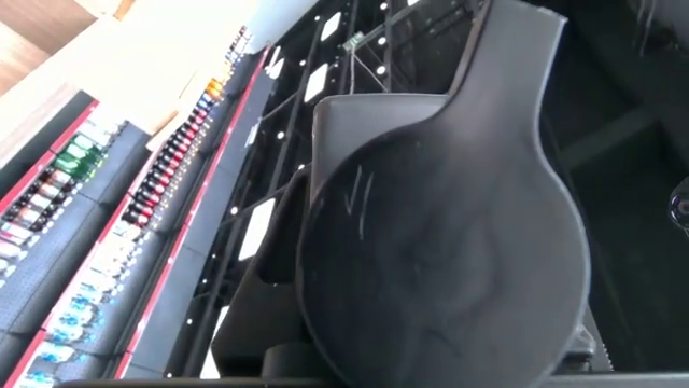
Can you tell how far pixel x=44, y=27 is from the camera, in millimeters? 568
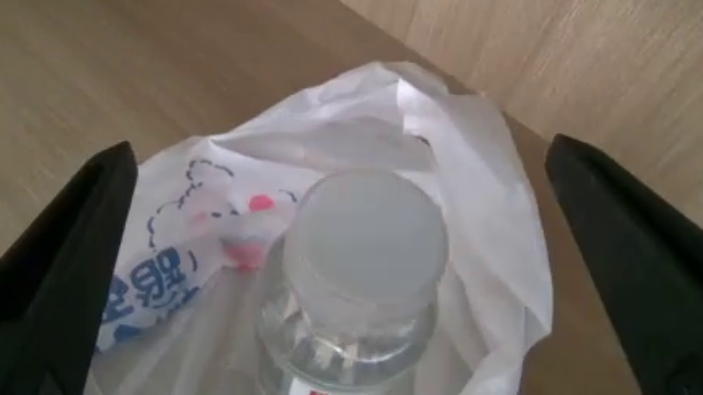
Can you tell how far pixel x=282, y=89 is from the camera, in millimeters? 401
